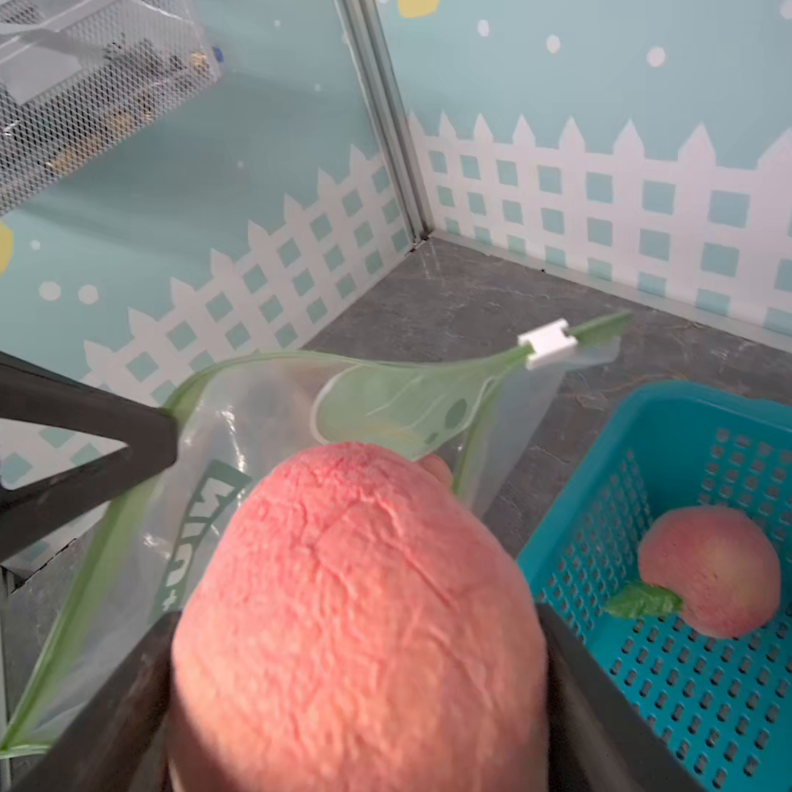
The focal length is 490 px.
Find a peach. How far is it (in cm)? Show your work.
Location: (708, 554)
Edge pixels: (682, 601), (756, 525)
Apparent size = √((756 - 682)² + (601 - 525)²) = 106 px
Actual size ≈ 6.0 cm
Depth = focal length · actual size / apparent size = 490 · 6.0 / 106 = 27.7 cm
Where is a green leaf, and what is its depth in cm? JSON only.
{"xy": [640, 600], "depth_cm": 31.9}
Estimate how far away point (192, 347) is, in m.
0.654
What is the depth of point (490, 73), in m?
0.533
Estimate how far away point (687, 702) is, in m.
0.297
